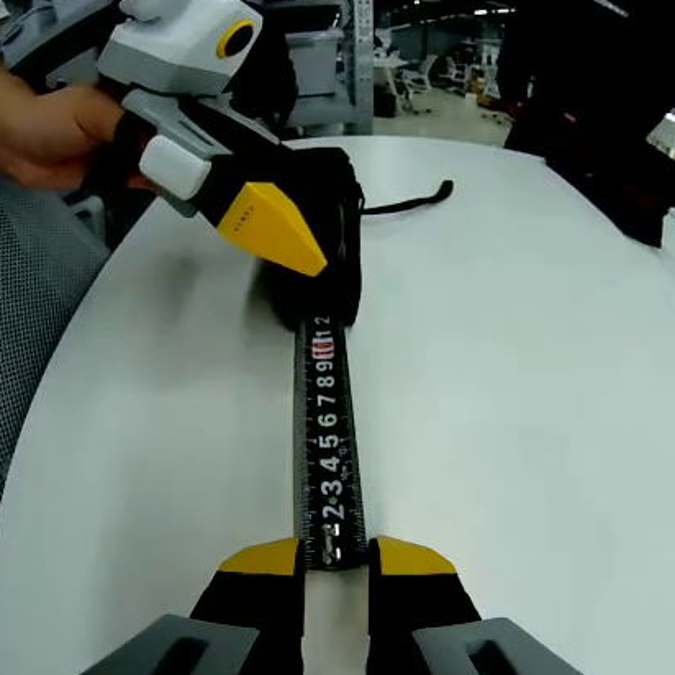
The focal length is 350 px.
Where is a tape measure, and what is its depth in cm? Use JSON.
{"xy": [331, 531], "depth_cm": 10.9}
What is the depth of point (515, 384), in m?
0.170
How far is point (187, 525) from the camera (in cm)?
13.0
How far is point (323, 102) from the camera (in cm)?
88.1
